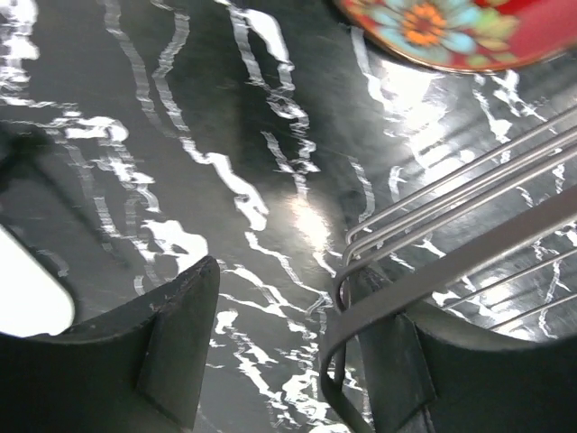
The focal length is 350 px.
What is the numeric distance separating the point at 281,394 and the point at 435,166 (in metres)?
0.202

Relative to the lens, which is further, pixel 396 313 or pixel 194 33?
pixel 194 33

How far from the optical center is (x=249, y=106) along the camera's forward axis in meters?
0.184

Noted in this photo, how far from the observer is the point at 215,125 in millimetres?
189

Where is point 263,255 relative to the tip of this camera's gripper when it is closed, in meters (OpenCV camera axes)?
(-0.014, 0.003, 0.071)

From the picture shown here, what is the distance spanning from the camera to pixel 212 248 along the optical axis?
22.0cm

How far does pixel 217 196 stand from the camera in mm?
206

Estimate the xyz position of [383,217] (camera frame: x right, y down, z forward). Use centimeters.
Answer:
(5.4, -0.1, 20.4)

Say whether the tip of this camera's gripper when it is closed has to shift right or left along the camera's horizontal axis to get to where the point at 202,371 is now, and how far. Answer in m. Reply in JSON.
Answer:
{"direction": "left", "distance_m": 0.028}

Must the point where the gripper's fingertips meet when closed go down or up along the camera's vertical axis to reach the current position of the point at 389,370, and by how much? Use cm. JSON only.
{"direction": "down", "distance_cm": 2.0}

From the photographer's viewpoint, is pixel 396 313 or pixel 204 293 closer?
pixel 396 313

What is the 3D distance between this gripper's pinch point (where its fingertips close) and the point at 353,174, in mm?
74

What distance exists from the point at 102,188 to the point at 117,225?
0.082ft

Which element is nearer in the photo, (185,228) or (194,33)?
(194,33)

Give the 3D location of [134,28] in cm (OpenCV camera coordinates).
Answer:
(-7.7, -9.5, 17.2)

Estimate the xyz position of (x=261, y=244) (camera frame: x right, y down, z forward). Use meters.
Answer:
(-0.018, 0.015, 0.217)

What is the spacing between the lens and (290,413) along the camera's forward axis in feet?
0.913

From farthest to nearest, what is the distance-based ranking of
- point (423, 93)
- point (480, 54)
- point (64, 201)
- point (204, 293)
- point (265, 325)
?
1. point (265, 325)
2. point (64, 201)
3. point (423, 93)
4. point (480, 54)
5. point (204, 293)

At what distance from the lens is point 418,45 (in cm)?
15.3

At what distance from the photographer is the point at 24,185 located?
0.210 meters

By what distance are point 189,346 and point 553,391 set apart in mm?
88

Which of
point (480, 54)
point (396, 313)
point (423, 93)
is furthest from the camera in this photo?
point (423, 93)

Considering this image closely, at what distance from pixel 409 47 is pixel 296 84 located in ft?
0.184

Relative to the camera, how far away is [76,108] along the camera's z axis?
189 millimetres

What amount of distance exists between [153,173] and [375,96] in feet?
0.425

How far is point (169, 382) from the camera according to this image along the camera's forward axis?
8.6cm

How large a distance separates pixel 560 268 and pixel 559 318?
40mm
